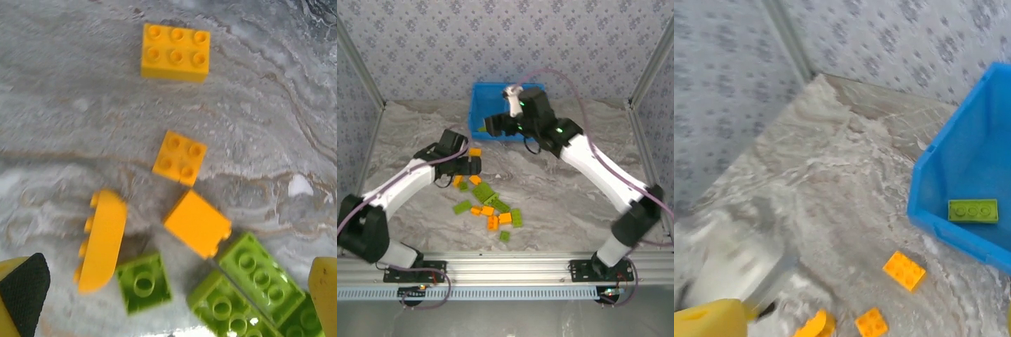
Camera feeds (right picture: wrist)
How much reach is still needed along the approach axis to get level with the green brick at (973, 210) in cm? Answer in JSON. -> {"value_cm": 31.1}
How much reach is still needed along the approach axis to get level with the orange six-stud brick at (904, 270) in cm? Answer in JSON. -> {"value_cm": 25.6}
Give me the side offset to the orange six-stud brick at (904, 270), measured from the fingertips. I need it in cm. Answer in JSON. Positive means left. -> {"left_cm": -4.0}
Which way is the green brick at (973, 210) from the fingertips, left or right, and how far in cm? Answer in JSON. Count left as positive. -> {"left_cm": -13.6}
